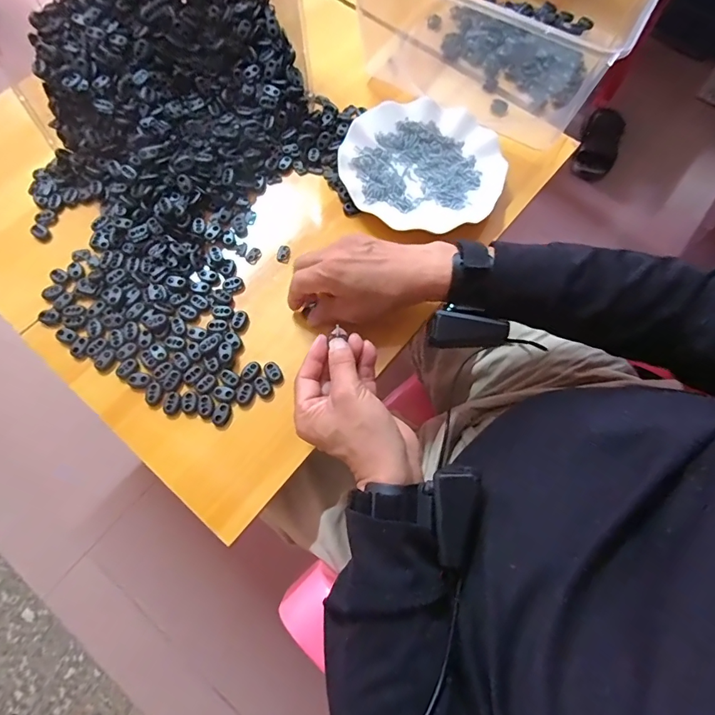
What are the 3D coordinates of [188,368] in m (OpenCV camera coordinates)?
(-0.162, 0.011, 0.414)

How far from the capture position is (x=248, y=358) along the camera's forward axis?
0.422 metres

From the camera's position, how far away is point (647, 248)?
1115 millimetres

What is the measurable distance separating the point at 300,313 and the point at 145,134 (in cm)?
26.9

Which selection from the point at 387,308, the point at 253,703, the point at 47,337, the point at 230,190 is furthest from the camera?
the point at 253,703

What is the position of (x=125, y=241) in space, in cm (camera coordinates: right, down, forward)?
(-24.6, -12.3, 45.9)

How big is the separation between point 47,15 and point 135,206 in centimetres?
23.2

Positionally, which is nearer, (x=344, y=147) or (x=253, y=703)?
(x=344, y=147)

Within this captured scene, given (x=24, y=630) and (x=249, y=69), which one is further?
(x=24, y=630)

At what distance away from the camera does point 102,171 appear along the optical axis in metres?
0.481

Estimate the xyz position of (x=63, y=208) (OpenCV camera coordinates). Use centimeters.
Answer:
(-32.7, -16.6, 48.1)

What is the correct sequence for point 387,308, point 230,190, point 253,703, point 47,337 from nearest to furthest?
point 387,308, point 47,337, point 230,190, point 253,703

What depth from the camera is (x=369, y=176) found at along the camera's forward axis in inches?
19.11

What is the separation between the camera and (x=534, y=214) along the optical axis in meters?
1.101

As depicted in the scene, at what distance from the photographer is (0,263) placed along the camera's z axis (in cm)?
45.5

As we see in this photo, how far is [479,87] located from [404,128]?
0.145 meters

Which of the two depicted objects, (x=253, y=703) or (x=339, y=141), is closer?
(x=339, y=141)

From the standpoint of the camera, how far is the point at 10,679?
0.738 meters

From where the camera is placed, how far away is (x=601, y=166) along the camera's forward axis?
1.163m

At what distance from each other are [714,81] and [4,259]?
68.13 inches

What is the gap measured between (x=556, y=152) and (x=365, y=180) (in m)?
0.244

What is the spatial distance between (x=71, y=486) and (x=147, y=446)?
56.3 centimetres

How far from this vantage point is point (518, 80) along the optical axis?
56.7 cm
